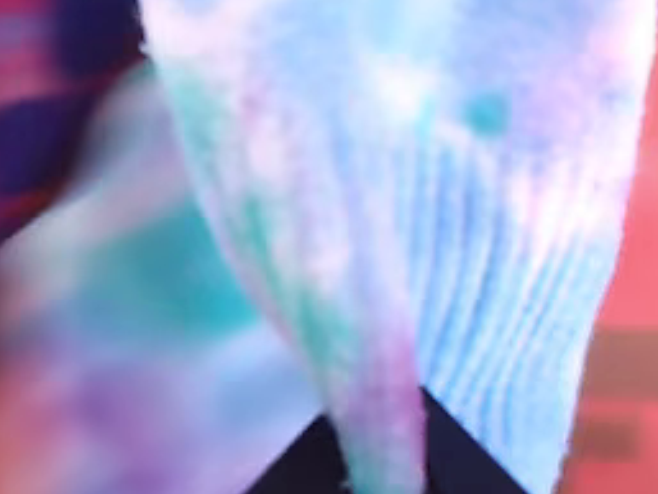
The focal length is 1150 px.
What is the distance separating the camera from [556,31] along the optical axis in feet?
0.432

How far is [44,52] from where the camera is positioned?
0.191 metres

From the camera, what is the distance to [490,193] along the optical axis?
0.405 feet

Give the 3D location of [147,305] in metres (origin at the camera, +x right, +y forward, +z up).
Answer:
(-0.027, 0.176, -0.009)

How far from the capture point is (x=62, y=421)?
0.187m

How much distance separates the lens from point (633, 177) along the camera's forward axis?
192 millimetres

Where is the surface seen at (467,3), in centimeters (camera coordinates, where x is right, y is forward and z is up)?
(1.5, 12.7, 2.7)

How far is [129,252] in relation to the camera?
0.176 metres

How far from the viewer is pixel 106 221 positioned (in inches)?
7.03

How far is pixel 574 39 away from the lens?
133mm

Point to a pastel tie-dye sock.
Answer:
(410, 24)
